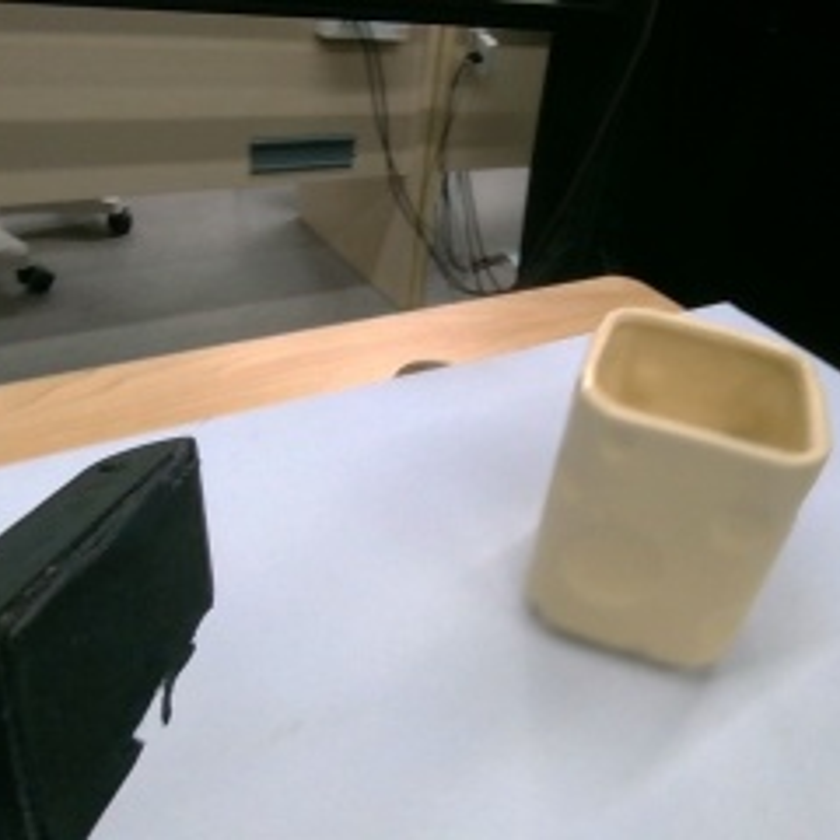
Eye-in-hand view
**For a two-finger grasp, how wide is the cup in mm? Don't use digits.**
seventy-eight millimetres

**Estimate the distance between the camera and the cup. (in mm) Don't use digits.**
two hundred forty-three millimetres

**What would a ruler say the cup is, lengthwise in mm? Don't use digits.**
one hundred thirty millimetres

